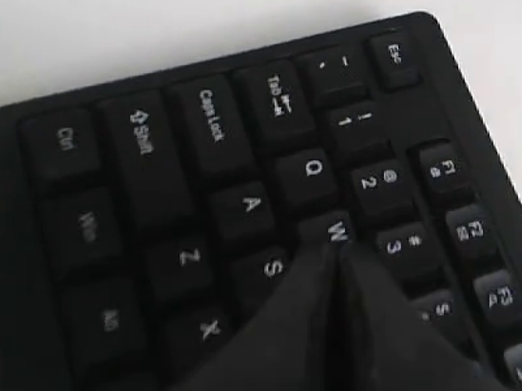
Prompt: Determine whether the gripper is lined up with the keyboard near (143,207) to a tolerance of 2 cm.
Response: no

